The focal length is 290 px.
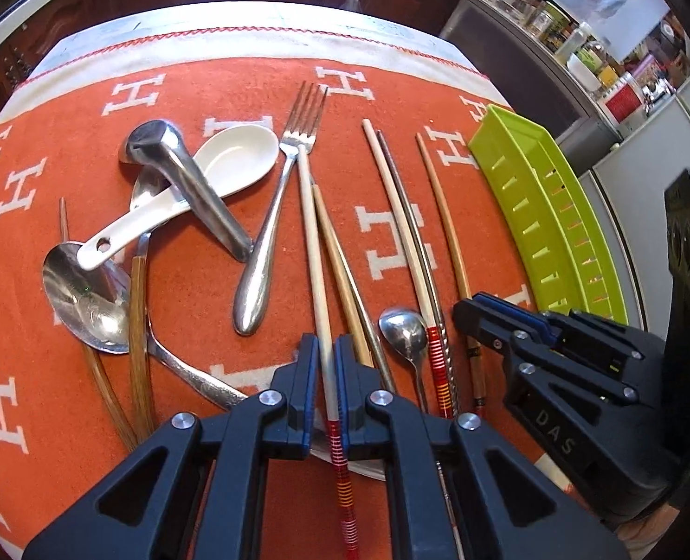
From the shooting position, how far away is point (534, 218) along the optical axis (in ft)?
0.578

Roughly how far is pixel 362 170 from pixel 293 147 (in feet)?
0.148

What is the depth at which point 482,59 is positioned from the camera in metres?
0.575

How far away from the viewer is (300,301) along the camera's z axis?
134 mm

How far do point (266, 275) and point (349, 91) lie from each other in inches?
6.69

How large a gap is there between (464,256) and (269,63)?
21.7cm

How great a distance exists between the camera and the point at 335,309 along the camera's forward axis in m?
0.138

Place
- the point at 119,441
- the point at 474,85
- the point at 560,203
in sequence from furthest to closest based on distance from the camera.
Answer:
the point at 474,85, the point at 560,203, the point at 119,441

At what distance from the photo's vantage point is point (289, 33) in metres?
0.208

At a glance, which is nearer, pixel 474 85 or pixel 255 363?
pixel 255 363

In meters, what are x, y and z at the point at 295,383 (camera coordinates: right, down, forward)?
(-0.015, 0.033, 0.087)

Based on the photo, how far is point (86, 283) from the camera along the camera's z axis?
0.082 m

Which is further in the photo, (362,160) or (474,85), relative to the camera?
(474,85)

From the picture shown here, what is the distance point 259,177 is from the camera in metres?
0.136

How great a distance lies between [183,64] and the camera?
6.18 inches

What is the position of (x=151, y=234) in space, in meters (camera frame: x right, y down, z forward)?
(-0.096, -0.022, 0.117)

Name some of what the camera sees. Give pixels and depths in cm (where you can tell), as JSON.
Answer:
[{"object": "small spoon", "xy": [404, 330], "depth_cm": 14.3}, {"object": "large spoon", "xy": [87, 298], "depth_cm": 8.3}, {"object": "white ceramic spoon", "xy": [223, 163], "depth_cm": 13.3}, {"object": "fork", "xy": [279, 191], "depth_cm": 14.3}, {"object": "orange cloth", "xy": [80, 108]}]

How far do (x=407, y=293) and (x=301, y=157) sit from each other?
0.320 feet
